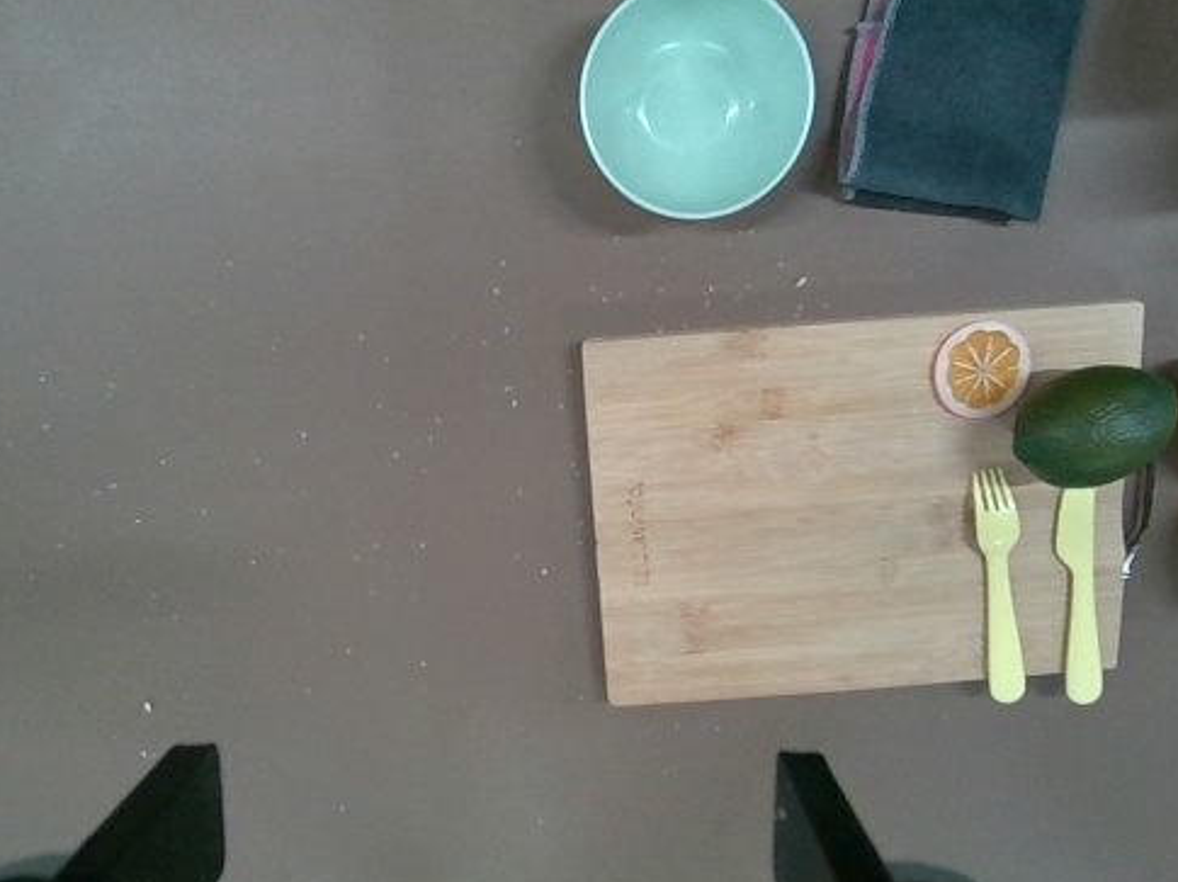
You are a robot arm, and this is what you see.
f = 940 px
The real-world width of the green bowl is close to 121 mm.
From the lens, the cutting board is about 579 mm away.
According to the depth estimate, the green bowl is 514 mm from the camera.
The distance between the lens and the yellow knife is 570 mm.
